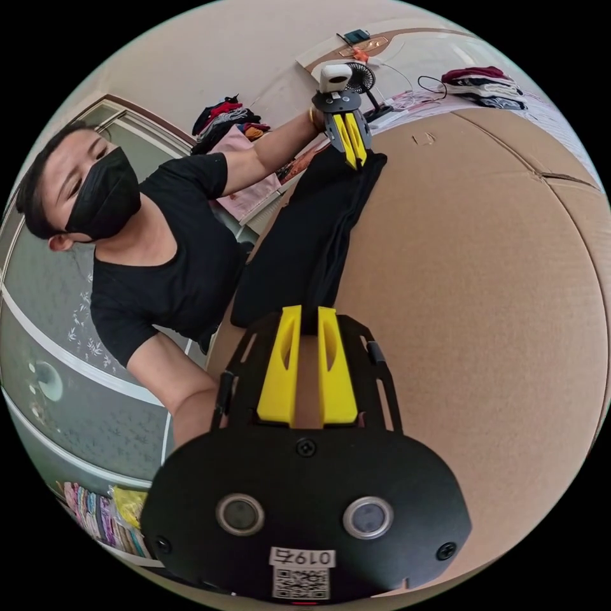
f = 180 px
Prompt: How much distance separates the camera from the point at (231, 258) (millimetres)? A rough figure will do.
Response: 1001 mm

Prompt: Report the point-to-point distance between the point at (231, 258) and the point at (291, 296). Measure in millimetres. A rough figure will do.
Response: 648 mm

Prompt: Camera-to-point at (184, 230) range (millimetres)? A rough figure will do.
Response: 714 mm

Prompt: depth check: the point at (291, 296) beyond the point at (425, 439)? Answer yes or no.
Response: yes

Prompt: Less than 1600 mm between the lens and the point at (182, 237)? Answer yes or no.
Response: yes

